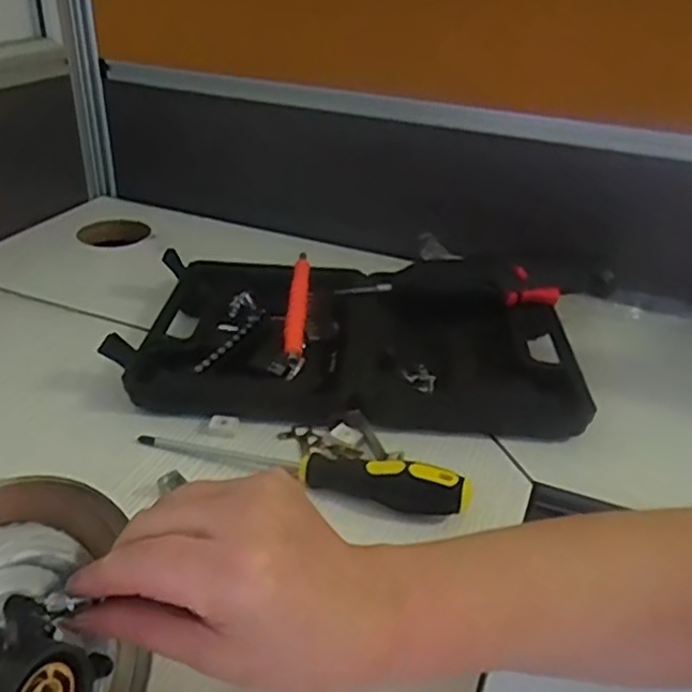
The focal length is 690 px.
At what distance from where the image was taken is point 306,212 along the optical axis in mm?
785

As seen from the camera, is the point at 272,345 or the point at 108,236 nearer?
the point at 272,345

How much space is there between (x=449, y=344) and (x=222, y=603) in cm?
39.1

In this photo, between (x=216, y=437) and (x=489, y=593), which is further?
(x=216, y=437)

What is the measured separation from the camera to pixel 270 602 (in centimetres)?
22.9

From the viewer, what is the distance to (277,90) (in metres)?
0.719

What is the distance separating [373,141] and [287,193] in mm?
130

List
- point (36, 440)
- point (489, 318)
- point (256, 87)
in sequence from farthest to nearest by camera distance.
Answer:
1. point (256, 87)
2. point (489, 318)
3. point (36, 440)

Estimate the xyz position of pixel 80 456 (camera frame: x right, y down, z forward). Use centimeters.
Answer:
(-18.1, 7.6, 47.5)

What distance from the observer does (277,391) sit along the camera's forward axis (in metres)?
0.519

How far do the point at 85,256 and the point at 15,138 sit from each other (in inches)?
7.65

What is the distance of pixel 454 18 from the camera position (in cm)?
68.1

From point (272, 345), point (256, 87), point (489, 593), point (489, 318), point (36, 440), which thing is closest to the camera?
point (489, 593)

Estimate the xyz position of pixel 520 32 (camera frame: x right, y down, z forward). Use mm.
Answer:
(158, -285, 631)

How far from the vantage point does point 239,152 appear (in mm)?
776

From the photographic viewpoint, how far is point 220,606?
0.743 feet

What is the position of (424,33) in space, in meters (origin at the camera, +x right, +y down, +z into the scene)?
(0.082, -0.326, 0.725)

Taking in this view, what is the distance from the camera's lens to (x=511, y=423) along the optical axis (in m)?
0.509

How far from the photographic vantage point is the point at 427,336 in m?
0.596

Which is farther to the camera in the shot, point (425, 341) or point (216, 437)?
point (425, 341)

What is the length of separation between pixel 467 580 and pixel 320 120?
21.00 inches

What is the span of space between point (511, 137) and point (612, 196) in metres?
0.110
